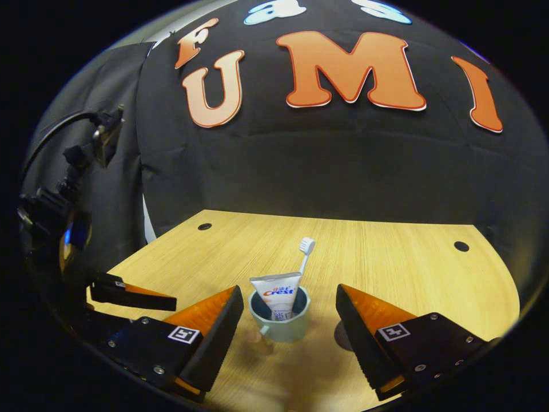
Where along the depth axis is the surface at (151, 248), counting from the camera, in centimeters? Maybe 57.5 cm.
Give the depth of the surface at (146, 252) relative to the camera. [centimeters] Somewhere near 55.1 cm.
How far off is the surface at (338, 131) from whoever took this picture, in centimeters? Looks like 43.8 cm.
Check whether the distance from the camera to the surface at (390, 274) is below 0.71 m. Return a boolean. True
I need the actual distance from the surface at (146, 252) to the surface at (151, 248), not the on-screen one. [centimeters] Somewhere around 2.9 cm.
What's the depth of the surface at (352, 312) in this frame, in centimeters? 9.4 cm from the camera.
